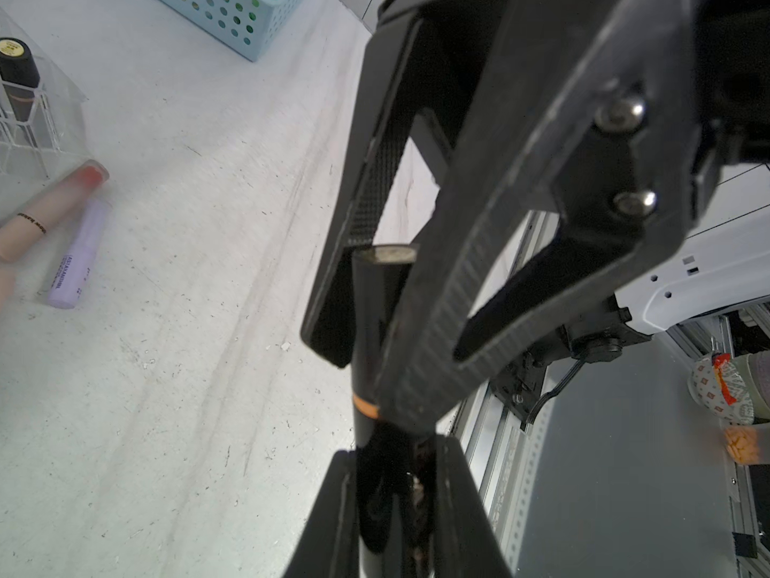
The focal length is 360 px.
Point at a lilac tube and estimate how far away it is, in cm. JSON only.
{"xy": [75, 264], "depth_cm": 26.2}
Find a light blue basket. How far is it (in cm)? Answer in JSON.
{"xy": [232, 10], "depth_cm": 38.1}
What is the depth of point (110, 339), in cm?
25.9
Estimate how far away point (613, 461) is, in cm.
49.4
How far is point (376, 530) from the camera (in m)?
0.078
